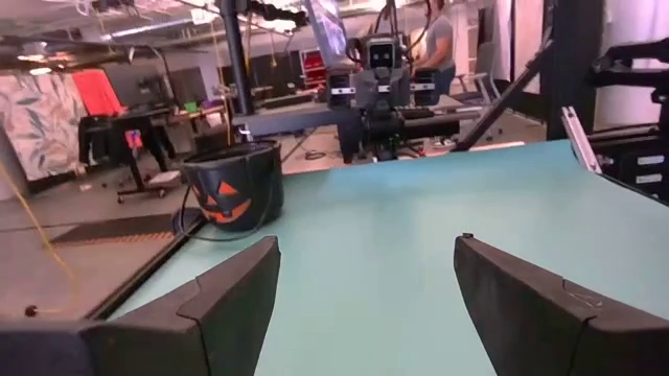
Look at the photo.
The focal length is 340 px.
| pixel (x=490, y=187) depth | 59.0 centimeters. |
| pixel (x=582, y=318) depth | 5.8 centimeters. |
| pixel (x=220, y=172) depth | 55.7 centimeters. |
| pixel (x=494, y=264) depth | 8.3 centimeters. |
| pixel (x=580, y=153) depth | 64.1 centimeters. |
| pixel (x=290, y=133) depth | 120.6 centimeters. |
